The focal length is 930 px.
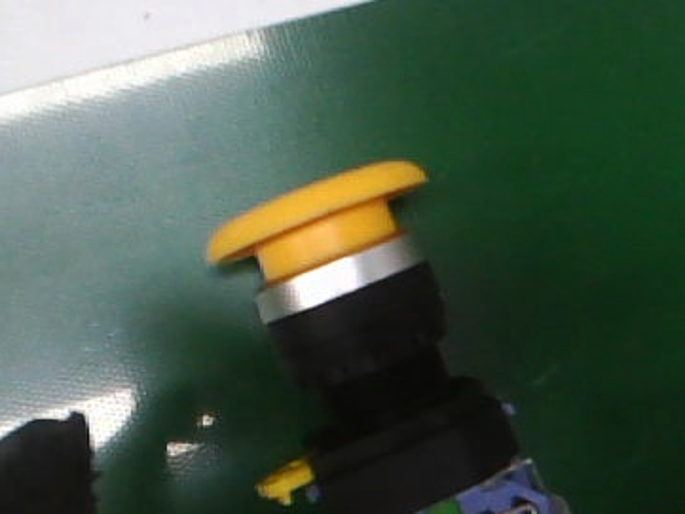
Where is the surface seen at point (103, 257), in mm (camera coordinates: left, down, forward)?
(41, 0, 166)

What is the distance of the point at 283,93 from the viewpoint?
0.566 ft

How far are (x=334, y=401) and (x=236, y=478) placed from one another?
0.095 ft

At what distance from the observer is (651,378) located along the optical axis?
178 mm

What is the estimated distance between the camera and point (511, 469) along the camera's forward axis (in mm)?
148

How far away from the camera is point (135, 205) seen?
167mm

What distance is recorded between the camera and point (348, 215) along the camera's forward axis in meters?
0.146

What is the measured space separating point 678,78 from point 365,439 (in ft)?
0.323

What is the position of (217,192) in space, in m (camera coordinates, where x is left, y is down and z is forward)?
(0.022, -0.011, 0.169)

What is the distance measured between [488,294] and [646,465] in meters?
0.046

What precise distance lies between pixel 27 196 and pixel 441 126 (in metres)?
0.074

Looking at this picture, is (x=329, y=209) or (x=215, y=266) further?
(x=215, y=266)

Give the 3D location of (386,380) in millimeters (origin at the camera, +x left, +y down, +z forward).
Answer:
(-7, 19, 146)

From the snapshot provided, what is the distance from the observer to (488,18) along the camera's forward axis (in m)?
0.179

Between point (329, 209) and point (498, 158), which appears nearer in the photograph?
point (329, 209)

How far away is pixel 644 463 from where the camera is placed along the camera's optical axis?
177mm

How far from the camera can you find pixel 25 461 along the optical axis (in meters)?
0.090

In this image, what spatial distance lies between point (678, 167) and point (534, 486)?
7.1 centimetres

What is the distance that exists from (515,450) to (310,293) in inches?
1.60

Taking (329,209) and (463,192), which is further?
(463,192)

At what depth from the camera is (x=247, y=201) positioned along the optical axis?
0.553ft
